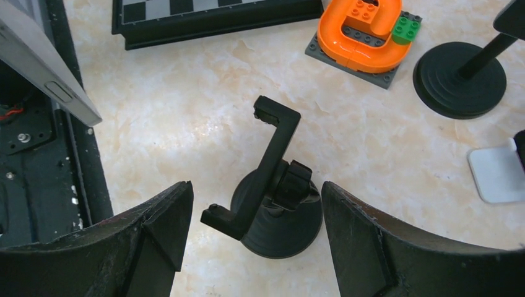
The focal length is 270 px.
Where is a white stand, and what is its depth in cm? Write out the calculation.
Location: (498, 172)
Edge pixels: (491, 148), (507, 202)
Size in the image = √((507 − 491)² + (202 − 148)²) = 56 px
True size ≈ 6.6 cm
Depth = focal length × true size / size in the image = 270 × 6.6 / 56 = 31.8 cm
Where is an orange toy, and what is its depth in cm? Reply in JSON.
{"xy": [350, 12], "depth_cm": 37.3}
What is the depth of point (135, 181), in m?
0.356
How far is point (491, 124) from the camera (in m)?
0.347
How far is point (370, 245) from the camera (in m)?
0.084
